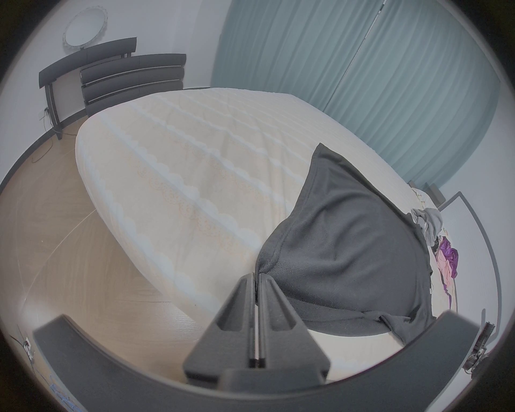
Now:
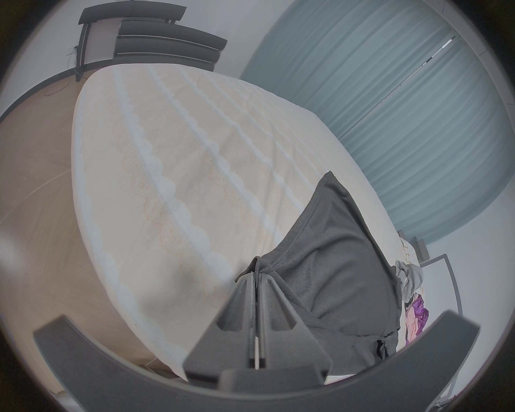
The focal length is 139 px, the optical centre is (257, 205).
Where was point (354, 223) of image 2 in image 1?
[356, 182]
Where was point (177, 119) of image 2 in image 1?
[177, 140]
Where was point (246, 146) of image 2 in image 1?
[240, 144]
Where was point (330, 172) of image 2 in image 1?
[320, 144]
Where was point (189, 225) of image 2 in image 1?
[218, 214]
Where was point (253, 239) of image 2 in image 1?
[269, 212]
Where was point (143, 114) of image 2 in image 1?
[148, 144]
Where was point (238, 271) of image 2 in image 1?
[263, 239]
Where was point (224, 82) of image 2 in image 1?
[201, 95]
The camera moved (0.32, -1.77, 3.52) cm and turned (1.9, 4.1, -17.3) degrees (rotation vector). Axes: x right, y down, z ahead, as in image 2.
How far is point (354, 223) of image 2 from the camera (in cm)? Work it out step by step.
Same point in image 1: (356, 182)
Lens distortion: too large to triangulate
Depth ≈ 29.5 cm
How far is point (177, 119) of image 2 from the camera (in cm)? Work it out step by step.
Same point in image 1: (177, 140)
Lens distortion: too large to triangulate
Depth ≈ 15.7 cm
